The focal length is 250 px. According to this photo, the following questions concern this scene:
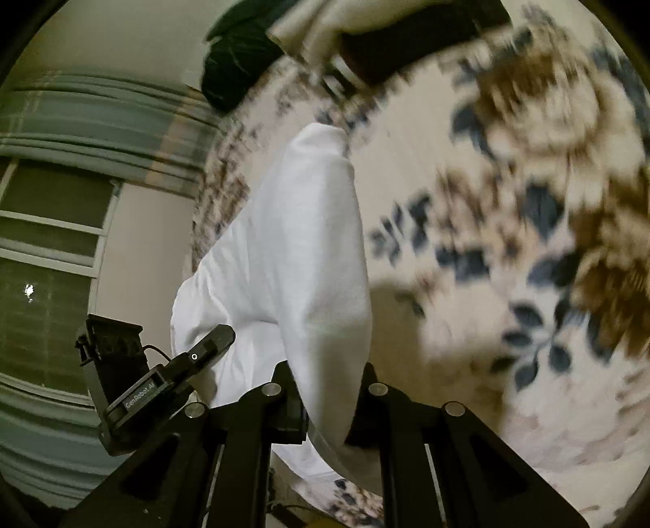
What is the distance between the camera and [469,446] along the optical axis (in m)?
0.045

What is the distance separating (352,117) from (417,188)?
0.194 metres

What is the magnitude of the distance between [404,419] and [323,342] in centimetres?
3.4

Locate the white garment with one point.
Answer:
(293, 252)

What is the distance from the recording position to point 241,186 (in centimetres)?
63.7

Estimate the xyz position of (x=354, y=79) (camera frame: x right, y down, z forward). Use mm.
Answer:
(52, -324, 314)

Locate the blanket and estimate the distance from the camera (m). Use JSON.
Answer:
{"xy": [507, 243], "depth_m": 0.163}

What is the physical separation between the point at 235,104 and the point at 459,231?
1.346 m

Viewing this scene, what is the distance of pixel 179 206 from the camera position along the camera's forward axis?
150.0 centimetres

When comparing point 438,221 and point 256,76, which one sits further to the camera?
point 256,76

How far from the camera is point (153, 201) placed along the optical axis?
4.484 ft

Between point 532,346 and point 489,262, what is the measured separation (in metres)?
0.079

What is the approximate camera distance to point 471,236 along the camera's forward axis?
0.621 feet

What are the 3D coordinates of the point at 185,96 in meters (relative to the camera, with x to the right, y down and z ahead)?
(-1.108, -1.444, 1.388)

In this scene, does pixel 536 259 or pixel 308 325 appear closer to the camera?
pixel 308 325

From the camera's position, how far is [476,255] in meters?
0.184

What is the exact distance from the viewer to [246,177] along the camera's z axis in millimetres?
621

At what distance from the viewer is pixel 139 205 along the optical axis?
4.267 feet

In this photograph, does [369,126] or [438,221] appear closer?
[438,221]
